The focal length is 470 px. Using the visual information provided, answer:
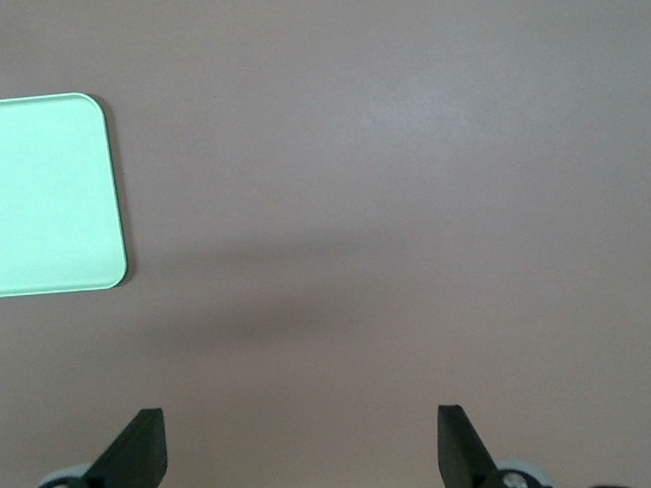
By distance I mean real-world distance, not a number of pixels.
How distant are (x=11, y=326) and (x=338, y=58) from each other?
0.605 m

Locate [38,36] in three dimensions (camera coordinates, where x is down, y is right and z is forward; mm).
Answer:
(-274, -378, 612)

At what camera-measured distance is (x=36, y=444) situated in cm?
71.2

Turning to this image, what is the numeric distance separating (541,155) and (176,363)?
58.4 cm

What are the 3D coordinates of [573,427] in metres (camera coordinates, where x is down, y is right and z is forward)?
(0.266, 0.360, 0.662)

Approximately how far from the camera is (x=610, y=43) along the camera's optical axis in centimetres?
57.7

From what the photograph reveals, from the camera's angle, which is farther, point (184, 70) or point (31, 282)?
point (31, 282)

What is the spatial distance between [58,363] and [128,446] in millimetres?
671

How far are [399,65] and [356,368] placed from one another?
418 millimetres

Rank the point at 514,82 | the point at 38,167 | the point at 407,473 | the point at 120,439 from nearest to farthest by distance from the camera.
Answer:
1. the point at 120,439
2. the point at 514,82
3. the point at 38,167
4. the point at 407,473

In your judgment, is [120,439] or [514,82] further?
[514,82]

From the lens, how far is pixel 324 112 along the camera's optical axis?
1.999 feet

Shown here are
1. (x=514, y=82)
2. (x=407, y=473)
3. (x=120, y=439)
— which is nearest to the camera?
(x=120, y=439)

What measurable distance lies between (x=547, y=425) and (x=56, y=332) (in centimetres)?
72.8

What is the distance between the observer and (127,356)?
680 millimetres

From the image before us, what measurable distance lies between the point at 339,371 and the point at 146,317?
288mm

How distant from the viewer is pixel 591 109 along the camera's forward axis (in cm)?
59.1

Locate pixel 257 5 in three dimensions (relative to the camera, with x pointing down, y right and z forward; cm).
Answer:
(-30.5, -8.7, 59.2)

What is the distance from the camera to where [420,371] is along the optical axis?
2.168ft

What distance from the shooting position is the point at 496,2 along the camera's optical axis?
0.577 m

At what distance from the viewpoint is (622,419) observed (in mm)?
656

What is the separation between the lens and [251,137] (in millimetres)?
620

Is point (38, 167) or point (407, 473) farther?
point (407, 473)
